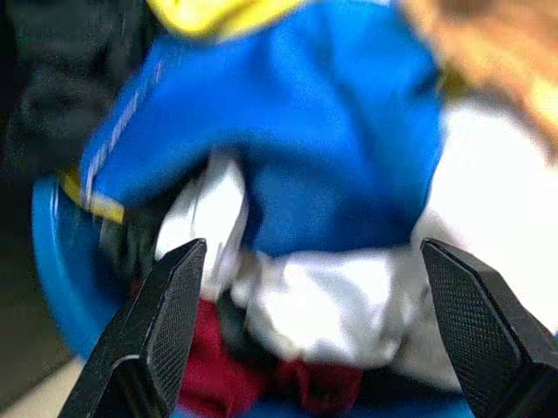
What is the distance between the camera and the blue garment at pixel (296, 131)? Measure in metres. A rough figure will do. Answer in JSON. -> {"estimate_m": 0.12}
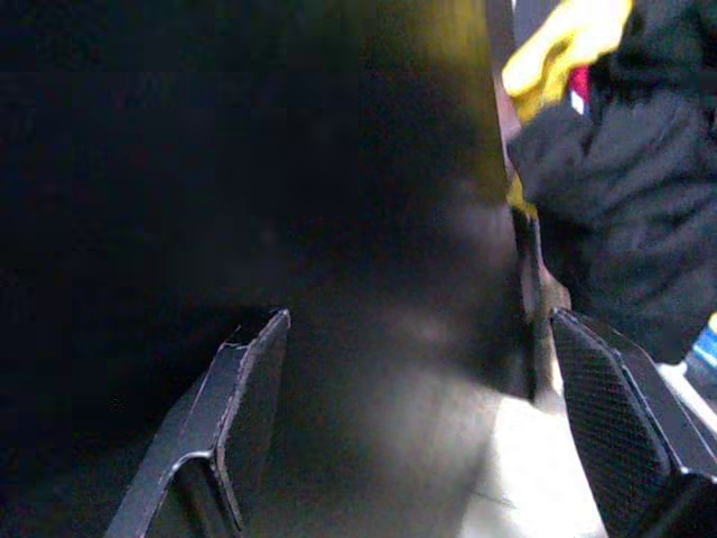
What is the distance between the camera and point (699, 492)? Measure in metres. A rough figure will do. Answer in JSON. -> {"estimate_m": 0.06}
